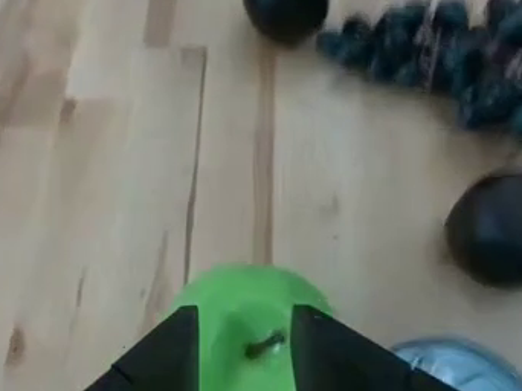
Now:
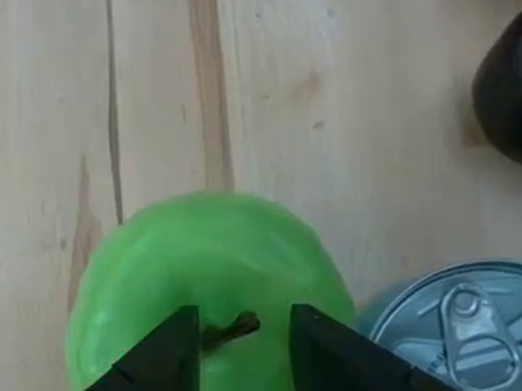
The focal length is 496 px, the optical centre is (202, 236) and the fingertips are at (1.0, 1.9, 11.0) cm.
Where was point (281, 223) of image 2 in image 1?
[309, 283]
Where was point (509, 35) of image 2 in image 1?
[467, 195]
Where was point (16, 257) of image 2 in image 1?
[105, 298]
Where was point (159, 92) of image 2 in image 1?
[226, 196]
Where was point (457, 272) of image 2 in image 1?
[424, 343]
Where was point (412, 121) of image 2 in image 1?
[403, 242]
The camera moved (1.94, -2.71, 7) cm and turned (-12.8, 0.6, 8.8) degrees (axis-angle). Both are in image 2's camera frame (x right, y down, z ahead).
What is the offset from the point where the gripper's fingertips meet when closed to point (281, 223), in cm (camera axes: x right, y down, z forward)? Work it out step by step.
In image 1: (309, 283)
Lens distortion: small
Without the rotation = (309, 283) rotated by (12.8, -0.6, -8.8) degrees = (302, 155)
Disparity in y = 155 - 223 = -68 px
Pixels from centre = 155 - 236 = -81 px
Depth = (focal length * move down - pixels from centre * move ahead) / disparity = (496 * (-2.71) - (-81) * 7) / (-68) = (-1344.16 - (-567)) / (-68) = -777.16 / (-68) = 11.4 cm
Right of the camera = (x - centre x) * depth / focal length = (281 - 202) * 11.4 / 496 = 1.8 cm
Down from the camera = (y - centre y) * depth / focal length = (223 - 236) * 11.4 / 496 = -0.3 cm
From the fingertips = (right, down, depth) - fingertips = (1.8, -0.3, 11.4) - (1.0, 1.9, 11.0) = (0.8, -2.2, 0.4) cm
Between the fingers? no
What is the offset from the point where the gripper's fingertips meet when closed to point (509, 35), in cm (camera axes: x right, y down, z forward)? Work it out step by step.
In image 1: (467, 195)
Lens distortion: small
Without the rotation = (467, 195) rotated by (12.8, -0.6, -8.8) degrees = (456, 38)
Disparity in x = 456 - 509 = -53 px
Pixels from centre = 456 - 202 = 254 px
Depth = (focal length * move right - pixels from centre * move ahead) / disparity = (496 * 1.94 - 254 * 7) / (-53) = (962.24 - 1778) / (-53) = -815.76 / (-53) = 15.4 cm
Right of the camera = (x - centre x) * depth / focal length = (509 - 202) * 15.4 / 496 = 9.5 cm
Down from the camera = (y - centre y) * depth / focal length = (35 - 236) * 15.4 / 496 = -6.2 cm
From the fingertips = (right, down, depth) - fingertips = (9.5, -6.2, 15.4) - (1.0, 1.9, 11.0) = (8.5, -8.1, 4.4) cm
Between the fingers? no
